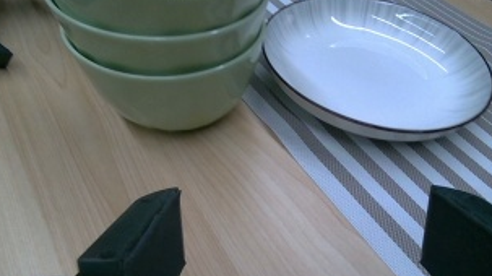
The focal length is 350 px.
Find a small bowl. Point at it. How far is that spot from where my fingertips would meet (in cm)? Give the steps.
Where the fingertips would meet: pixel (301, 210), depth ≈ 11.2 cm
Small bowl: pixel (166, 12), depth ≈ 15.7 cm
Ahead = object depth − fingertip depth = 15.7 − 11.2 = 4.5 cm
Right of the fingertips ≈ -5.7 cm
Down from the fingertips ≈ -8.6 cm
Distance = √(ahead² + right² + down²) = √(4.5² + (-5.7)² + (-8.6)²) = 11.3 cm
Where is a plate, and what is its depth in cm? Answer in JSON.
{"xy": [375, 67], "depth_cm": 31.0}
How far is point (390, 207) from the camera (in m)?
0.225
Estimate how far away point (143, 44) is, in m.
0.167
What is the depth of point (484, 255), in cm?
7.6
